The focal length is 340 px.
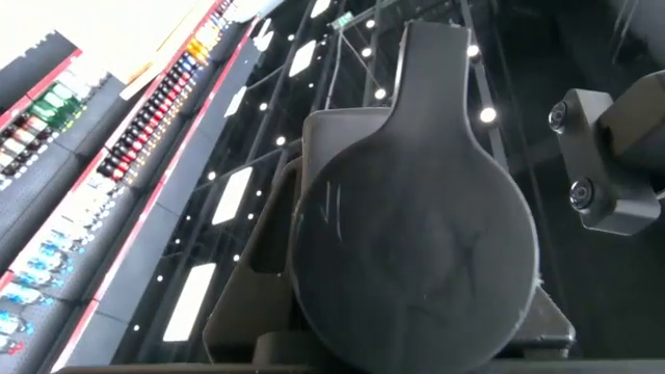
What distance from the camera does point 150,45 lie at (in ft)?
2.29
